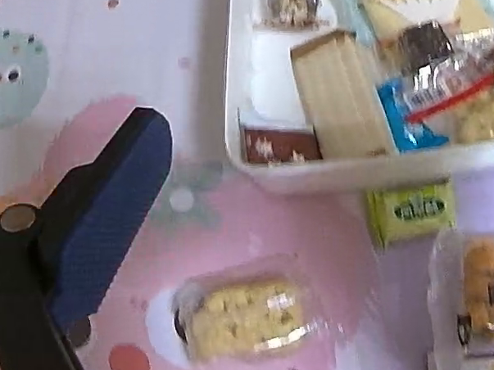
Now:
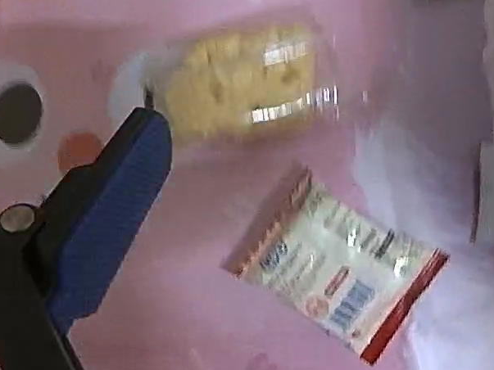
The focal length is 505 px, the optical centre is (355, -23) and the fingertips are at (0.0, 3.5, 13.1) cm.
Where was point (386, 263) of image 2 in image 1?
out of view
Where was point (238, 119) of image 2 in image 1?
[250, 347]
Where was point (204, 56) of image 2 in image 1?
[221, 304]
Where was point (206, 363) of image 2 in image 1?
out of view
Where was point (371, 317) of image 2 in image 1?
out of view
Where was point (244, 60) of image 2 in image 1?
[252, 307]
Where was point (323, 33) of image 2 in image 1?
[308, 283]
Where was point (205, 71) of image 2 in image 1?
[223, 315]
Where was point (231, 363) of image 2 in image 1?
out of view
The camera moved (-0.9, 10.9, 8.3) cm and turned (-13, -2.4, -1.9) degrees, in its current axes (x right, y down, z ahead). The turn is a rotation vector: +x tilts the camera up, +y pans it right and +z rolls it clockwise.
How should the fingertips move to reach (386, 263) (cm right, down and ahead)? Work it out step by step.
Same point in image 1: out of view, so can't triangulate
Estimated depth ≈ 21.4 cm
Right of the camera ≈ 1.5 cm
Down from the camera ≈ 13.7 cm
From the fingertips = (right, down, depth) − fingertips = (1.5, 13.7, 21.4) − (0.0, 3.5, 13.1) = (1.5, 10.2, 8.3) cm
Is that point where the fingertips would close? no
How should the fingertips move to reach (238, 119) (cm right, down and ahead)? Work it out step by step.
Same point in image 1: (250, 347)
Lens distortion: too large to triangulate
Estimated depth ≈ 22.9 cm
Right of the camera ≈ -5.5 cm
Down from the camera ≈ 6.7 cm
From the fingertips = (right, down, depth) − fingertips = (-5.5, 6.7, 22.9) − (0.0, 3.5, 13.1) = (-5.5, 3.2, 9.8) cm
Is that point where the fingertips would close? no
